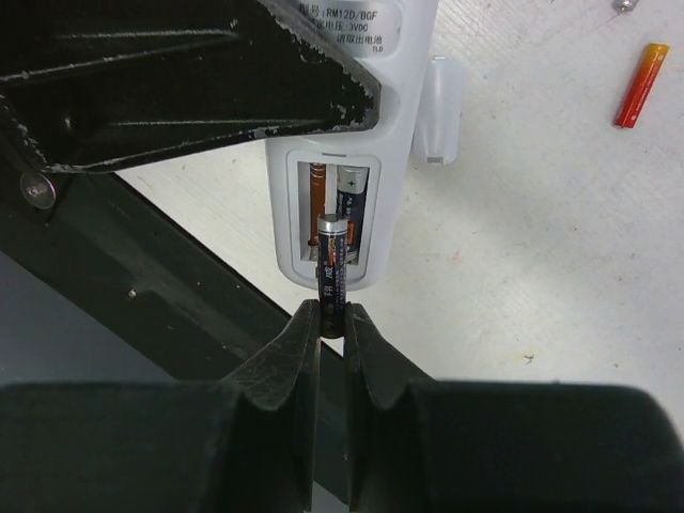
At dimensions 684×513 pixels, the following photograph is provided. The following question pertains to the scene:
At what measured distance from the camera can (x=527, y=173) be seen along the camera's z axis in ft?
0.868

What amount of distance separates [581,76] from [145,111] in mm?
240

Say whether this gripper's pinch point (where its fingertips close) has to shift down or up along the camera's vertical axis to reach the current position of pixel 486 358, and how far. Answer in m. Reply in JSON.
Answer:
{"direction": "down", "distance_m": 0.062}

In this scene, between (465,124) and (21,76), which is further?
(465,124)

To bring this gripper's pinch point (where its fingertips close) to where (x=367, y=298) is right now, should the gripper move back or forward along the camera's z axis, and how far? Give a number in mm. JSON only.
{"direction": "forward", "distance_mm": 173}

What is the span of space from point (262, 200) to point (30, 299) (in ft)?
0.842

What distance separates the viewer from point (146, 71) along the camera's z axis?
9.4cm

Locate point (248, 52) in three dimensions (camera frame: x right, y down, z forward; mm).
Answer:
(-20, -44, 90)

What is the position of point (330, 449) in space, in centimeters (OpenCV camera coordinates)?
(-0.8, 18.3, 39.4)

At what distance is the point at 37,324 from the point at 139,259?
0.483 feet

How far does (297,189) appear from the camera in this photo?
12.9cm

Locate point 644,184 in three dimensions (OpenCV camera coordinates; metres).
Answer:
(0.187, -0.043, 0.255)

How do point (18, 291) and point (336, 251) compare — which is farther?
point (18, 291)

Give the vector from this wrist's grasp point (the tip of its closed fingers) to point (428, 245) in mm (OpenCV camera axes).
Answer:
(65, -26, 147)

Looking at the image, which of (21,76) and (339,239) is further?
(339,239)

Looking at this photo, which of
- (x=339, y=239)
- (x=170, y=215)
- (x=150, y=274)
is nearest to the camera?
(x=339, y=239)

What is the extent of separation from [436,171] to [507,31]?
8.8 centimetres

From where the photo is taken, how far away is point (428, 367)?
0.339 metres

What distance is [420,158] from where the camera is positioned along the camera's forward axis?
273 mm

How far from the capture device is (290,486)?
67 mm

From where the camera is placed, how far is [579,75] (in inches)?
9.35

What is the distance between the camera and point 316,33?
0.089 metres

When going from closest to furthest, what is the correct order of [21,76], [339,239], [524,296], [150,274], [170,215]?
[21,76], [339,239], [524,296], [170,215], [150,274]

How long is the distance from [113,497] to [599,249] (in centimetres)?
31.1

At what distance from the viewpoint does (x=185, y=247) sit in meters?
0.333

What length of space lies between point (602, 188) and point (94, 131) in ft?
0.901

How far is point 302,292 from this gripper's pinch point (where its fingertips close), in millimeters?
184
